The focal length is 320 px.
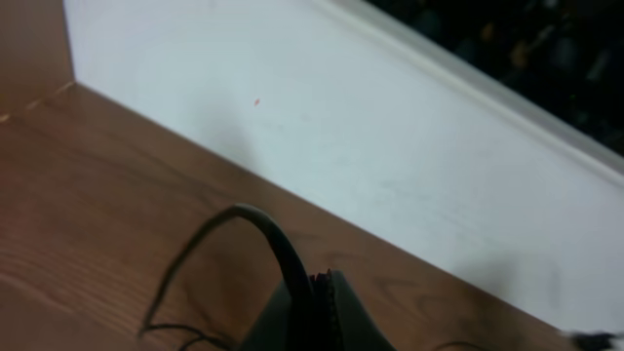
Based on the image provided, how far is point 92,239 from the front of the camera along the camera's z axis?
18.39 inches

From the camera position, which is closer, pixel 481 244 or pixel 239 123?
pixel 239 123

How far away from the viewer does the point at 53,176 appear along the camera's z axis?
499mm

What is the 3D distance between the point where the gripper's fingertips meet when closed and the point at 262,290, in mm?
465

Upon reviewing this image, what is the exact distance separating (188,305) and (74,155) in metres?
0.325

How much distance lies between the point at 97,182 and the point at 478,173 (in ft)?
2.078

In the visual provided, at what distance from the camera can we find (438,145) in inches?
20.12

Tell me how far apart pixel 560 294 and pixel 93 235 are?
0.900 m

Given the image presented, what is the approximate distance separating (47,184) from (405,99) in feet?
1.859

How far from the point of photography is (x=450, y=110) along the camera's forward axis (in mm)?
467

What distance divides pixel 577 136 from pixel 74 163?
2.648 ft

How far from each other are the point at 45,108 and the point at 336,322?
71.5 cm

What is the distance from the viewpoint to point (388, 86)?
1.533 ft

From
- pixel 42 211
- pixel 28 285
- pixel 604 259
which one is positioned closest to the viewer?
pixel 28 285

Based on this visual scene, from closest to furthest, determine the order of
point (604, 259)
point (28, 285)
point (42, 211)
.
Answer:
point (28, 285) < point (42, 211) < point (604, 259)

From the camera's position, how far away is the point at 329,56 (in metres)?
0.460

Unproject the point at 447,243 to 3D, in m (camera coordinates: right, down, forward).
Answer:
(0.276, 0.140, 0.656)

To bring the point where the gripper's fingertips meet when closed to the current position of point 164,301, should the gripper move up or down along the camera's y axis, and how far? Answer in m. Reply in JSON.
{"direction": "down", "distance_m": 0.148}

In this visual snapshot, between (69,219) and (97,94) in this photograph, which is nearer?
(69,219)

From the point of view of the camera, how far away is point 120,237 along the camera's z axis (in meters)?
0.485

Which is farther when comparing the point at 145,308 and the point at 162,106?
the point at 162,106

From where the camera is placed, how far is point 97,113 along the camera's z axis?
1.974ft

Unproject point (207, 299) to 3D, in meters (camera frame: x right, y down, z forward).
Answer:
(-0.164, 0.189, 0.482)

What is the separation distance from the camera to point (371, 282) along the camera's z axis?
62.1 centimetres

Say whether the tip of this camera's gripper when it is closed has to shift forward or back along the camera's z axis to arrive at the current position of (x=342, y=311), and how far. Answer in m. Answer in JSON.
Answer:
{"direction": "back", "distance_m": 0.027}

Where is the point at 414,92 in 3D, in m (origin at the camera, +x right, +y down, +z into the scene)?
(0.147, -0.122, 0.462)

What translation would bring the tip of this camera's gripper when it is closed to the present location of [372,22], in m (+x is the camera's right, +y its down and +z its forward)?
(0.081, -0.242, 0.334)
